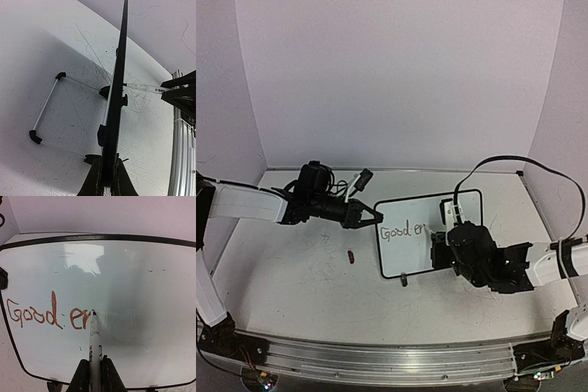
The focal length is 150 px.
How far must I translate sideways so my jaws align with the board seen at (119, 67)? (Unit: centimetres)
0.6 right
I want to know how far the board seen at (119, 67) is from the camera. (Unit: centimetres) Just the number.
9.6
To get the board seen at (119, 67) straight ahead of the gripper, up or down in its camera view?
up
